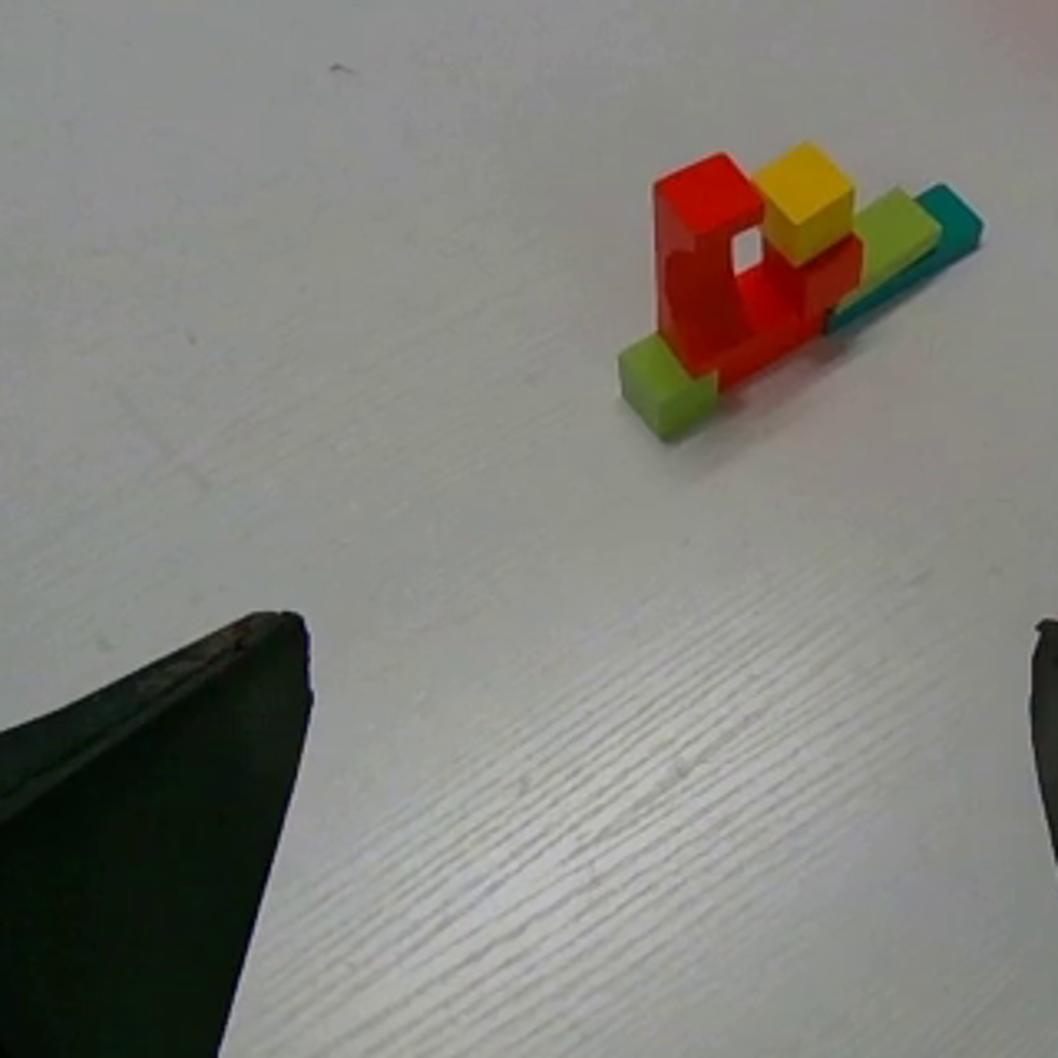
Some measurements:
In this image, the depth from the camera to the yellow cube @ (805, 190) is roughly 41 cm.
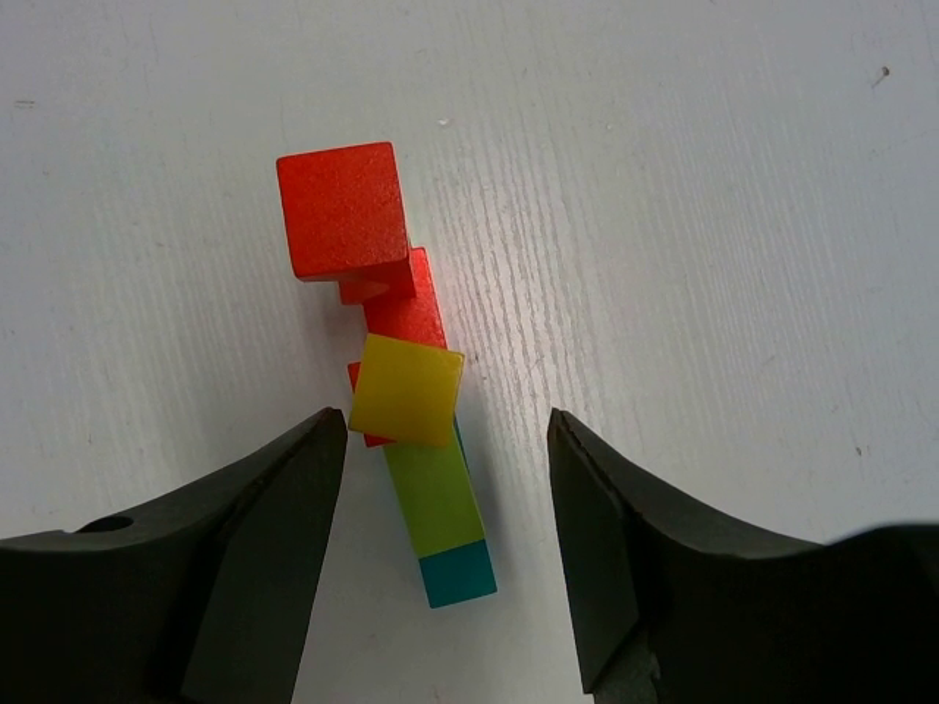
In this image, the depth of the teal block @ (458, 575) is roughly 20 cm.
